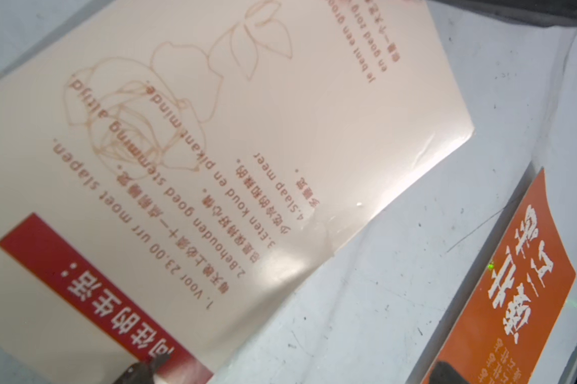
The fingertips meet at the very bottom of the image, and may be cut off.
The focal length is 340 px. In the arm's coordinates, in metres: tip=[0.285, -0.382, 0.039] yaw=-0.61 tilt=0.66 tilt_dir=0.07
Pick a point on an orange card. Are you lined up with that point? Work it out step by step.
Orange card: pixel (514, 300)
Spot straight below the gripper: (248, 345)
Offset right in the image ≈ 0.170 m
Offset up in the image ≈ -0.022 m, after correcting for the viewing angle (in raw pixels, the point is above the landing spot)
Image right, in the arm's axes = (cos(yaw), sin(yaw)) = (cos(-0.61), sin(-0.61)) = (0.820, -0.573)
Image up, in the arm's axes = (-sin(yaw), cos(yaw)) = (0.573, 0.820)
Move = offset right × image right + offset up × image up = 0.170 × (0.820, -0.573) + (-0.022) × (0.573, 0.820) = (0.127, -0.115) m
New position = tip + move = (0.285, -0.382) + (0.127, -0.115) = (0.412, -0.497) m
Length of the move = √(0.127² + (-0.115)²) = 0.171 m
Lined up (within 0.02 m)? 0.171 ≥ 0.02, so no
